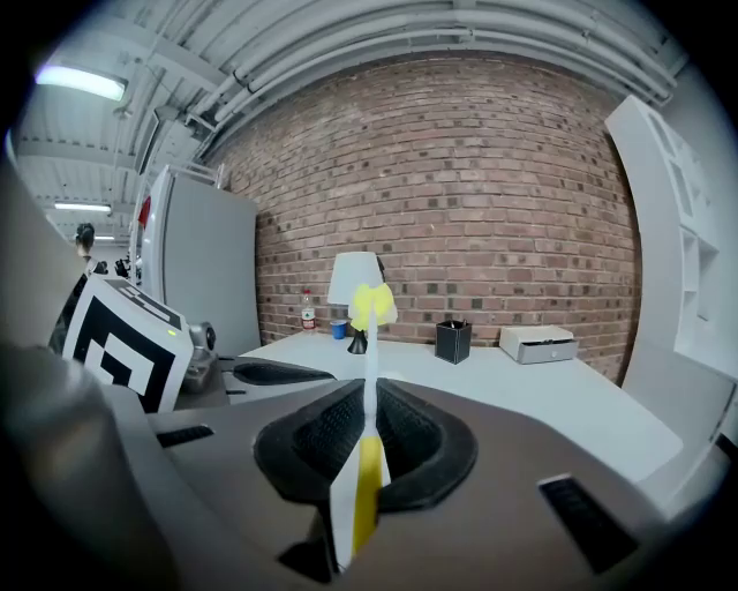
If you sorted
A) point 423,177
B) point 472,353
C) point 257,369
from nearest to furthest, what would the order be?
point 257,369 < point 472,353 < point 423,177

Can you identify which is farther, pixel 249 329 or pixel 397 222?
pixel 249 329

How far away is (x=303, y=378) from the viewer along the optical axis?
153 millimetres

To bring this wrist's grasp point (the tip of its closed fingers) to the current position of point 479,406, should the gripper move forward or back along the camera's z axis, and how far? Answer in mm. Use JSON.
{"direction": "back", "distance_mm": 44}

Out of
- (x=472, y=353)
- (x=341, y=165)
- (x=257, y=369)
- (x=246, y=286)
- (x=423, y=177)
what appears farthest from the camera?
(x=246, y=286)

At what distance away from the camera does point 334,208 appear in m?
0.78

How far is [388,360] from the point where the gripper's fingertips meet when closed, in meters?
0.49

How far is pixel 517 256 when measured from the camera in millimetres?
564

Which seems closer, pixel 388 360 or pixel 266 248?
pixel 388 360

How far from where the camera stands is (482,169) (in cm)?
56.4

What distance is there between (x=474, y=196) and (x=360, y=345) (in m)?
0.74

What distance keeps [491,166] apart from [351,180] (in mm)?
632

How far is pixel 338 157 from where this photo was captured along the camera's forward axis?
29.72 inches

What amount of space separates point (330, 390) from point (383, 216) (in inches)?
29.20

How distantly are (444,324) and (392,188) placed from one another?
599mm

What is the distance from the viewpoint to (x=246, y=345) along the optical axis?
2.749 feet

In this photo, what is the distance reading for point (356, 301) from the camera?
0.650ft

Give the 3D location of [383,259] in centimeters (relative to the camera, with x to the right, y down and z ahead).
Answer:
(5.0, -14.7, 73.3)

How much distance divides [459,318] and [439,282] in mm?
165

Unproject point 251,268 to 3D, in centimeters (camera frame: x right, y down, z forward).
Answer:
(-68.8, -14.5, 88.4)

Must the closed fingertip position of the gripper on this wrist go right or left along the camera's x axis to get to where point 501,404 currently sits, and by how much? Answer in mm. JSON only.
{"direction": "right", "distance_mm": 290}

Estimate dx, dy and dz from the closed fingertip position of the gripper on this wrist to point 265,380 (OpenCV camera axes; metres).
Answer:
(-0.099, 0.034, 0.042)

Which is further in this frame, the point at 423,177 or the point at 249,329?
the point at 249,329

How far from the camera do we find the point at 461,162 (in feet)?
1.93

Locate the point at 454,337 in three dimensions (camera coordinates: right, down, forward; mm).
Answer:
(253, 134, 495)

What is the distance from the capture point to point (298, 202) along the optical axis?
84.9 cm

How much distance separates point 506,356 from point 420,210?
645 millimetres
